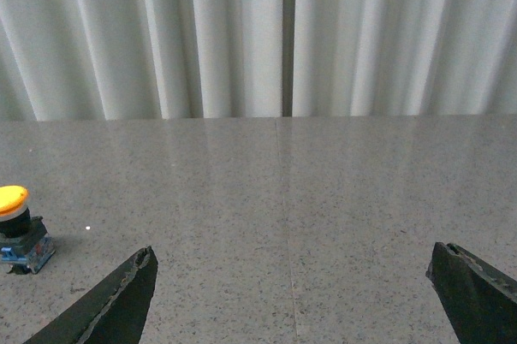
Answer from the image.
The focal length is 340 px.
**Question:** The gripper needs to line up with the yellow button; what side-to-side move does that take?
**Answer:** 228mm to the left

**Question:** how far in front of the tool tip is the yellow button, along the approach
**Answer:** ~165mm

